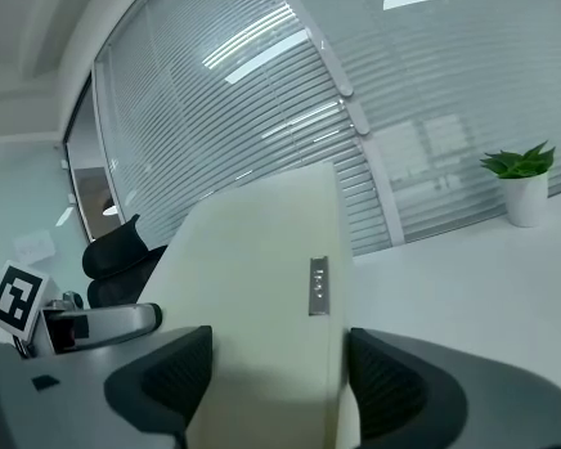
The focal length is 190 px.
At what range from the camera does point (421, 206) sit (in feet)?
1.268

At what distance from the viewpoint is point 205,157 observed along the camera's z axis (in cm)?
59.7

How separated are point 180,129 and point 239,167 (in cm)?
28.9

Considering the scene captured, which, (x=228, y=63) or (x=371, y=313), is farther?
(x=228, y=63)

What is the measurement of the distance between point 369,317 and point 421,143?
0.379 meters

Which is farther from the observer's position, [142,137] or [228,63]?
[142,137]

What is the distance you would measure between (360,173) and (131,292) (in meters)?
0.764

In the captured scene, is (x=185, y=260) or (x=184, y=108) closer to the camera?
(x=185, y=260)

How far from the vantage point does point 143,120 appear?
2.194ft

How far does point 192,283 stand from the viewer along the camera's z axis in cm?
12.5

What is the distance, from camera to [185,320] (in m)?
0.109

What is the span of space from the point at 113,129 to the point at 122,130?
0.109 metres

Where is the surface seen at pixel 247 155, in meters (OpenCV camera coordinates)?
(-0.095, -0.202, 0.544)

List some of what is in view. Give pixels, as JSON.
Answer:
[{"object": "plant", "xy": [524, 170]}]

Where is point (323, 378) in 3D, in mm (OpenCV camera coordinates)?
(18, 64, 65)

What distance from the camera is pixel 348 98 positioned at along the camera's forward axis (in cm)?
38.4

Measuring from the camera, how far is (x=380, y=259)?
1.266ft

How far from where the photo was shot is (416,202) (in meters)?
0.389
